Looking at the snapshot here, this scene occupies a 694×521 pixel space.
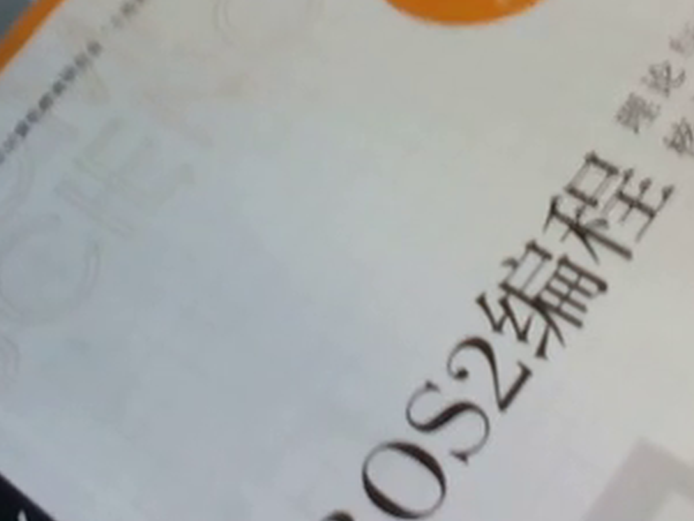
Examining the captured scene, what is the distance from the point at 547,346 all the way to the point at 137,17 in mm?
128

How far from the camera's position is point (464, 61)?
0.967 ft

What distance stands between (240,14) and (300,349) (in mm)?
84

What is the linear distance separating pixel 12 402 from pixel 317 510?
0.071m

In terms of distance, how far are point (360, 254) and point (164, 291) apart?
0.042m

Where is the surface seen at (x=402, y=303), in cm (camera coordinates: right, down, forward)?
(1.1, 0.8, 27.5)

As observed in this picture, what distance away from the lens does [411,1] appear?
30.5cm

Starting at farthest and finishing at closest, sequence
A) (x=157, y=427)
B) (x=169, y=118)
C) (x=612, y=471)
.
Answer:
(x=169, y=118) > (x=157, y=427) > (x=612, y=471)

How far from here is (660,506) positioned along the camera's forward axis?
0.247 m

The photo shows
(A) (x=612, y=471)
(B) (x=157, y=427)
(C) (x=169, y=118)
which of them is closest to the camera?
(A) (x=612, y=471)

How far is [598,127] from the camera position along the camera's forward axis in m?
0.280

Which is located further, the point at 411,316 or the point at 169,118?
the point at 169,118

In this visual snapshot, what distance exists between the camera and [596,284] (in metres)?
0.266

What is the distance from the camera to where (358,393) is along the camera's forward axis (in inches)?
10.62

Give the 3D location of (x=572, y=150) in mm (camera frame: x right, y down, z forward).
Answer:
(45, -22, 280)

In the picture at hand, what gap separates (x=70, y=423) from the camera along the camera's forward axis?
0.284m

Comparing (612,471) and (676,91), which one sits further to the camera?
(676,91)

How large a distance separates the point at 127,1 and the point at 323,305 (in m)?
0.096

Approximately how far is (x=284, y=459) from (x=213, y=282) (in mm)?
42

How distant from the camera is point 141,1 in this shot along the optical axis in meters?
0.325

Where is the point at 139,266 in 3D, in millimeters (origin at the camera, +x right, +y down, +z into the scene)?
(-44, 1, 295)

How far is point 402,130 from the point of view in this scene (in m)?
0.292

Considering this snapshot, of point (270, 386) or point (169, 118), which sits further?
point (169, 118)
